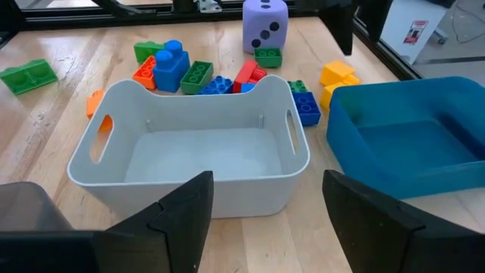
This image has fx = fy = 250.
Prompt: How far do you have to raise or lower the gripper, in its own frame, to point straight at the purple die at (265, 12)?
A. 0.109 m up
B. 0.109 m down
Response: A

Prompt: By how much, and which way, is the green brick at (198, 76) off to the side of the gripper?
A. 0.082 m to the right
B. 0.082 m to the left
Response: B

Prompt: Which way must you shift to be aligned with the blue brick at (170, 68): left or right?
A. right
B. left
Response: B

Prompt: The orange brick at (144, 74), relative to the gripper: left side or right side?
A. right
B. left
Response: B

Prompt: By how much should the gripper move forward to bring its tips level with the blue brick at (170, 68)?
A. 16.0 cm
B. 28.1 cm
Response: B

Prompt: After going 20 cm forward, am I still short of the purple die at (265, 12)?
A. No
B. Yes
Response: B

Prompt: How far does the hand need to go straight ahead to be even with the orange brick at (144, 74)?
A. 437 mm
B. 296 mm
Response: B

